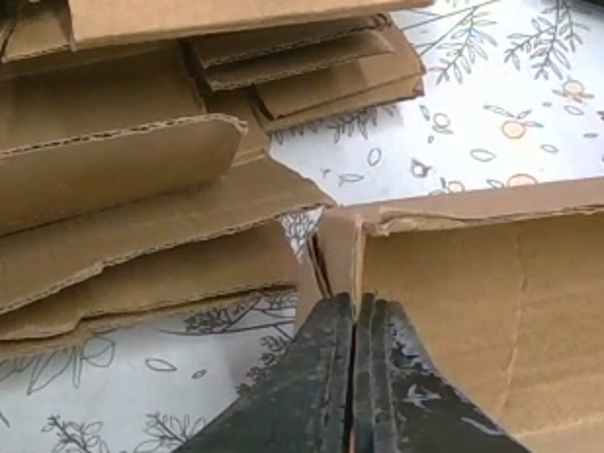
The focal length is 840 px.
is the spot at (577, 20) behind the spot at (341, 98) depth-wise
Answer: Yes.
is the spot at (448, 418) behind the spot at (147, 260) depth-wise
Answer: No.
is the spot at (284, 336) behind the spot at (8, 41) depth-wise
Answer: Yes.
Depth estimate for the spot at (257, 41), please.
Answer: Around 0.232 m.
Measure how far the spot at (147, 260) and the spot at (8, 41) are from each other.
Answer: The distance is about 0.065 m.
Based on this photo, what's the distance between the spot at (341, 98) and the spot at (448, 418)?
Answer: They're about 0.192 m apart.
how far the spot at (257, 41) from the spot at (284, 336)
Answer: Roughly 0.086 m in a straight line.
